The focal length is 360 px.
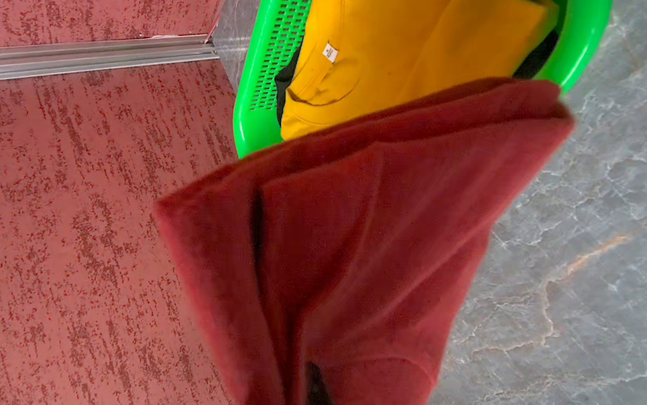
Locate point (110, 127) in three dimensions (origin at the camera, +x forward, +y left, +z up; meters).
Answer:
(0.590, 0.373, 0.122)

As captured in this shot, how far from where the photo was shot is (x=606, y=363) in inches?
13.04

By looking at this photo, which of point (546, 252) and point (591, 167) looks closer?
point (591, 167)

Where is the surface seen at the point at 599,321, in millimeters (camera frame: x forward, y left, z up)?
(326, -219, -88)

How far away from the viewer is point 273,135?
53.1 centimetres

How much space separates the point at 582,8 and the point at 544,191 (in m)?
0.164

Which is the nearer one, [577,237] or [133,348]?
[577,237]

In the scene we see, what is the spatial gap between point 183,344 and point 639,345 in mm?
524

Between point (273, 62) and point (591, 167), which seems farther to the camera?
point (273, 62)

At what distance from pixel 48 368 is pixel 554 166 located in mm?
610

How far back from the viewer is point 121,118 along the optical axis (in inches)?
23.81

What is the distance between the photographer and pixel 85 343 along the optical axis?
48.0cm

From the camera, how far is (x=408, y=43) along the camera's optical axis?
0.331m

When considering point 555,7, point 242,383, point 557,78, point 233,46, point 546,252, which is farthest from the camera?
point 233,46

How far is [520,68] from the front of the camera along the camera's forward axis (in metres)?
0.267

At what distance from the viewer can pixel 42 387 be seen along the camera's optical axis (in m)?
0.442

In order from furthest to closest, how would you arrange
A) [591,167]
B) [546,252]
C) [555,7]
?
1. [546,252]
2. [591,167]
3. [555,7]

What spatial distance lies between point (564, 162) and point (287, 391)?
0.311 meters

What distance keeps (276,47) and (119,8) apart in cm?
34.8

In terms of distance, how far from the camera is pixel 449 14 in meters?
0.288

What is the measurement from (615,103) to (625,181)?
0.053m

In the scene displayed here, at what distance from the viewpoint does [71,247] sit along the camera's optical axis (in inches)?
19.88

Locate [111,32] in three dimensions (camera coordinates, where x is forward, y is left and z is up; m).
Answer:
(0.599, 0.382, 0.286)
